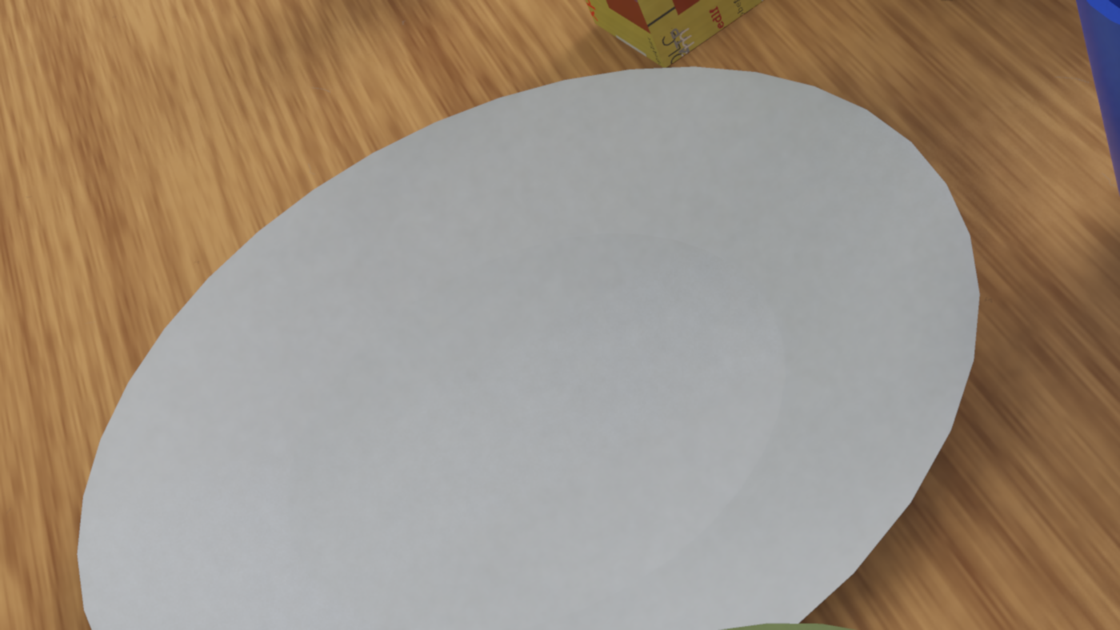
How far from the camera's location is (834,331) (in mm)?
413

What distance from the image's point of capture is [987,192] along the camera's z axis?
1.443 feet

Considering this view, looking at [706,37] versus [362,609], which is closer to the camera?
[362,609]

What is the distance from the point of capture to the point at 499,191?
0.489 metres

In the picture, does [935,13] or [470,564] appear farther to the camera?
[935,13]

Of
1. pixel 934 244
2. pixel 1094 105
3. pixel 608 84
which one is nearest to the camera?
pixel 934 244

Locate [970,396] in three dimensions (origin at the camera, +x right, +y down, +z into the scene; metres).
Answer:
(0.085, 0.017, 0.398)

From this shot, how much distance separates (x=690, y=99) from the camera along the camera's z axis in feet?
1.566

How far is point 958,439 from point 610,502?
0.073 metres

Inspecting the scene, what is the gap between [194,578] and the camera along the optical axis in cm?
42.4

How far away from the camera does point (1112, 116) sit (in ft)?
1.211

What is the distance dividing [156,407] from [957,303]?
0.195m

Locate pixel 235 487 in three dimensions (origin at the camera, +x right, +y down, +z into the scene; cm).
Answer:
(-7.5, 4.0, 44.7)

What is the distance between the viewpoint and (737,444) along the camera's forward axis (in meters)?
0.406

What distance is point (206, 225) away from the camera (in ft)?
1.792

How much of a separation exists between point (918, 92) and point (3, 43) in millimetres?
350

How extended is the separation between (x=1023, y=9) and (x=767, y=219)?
3.72 inches
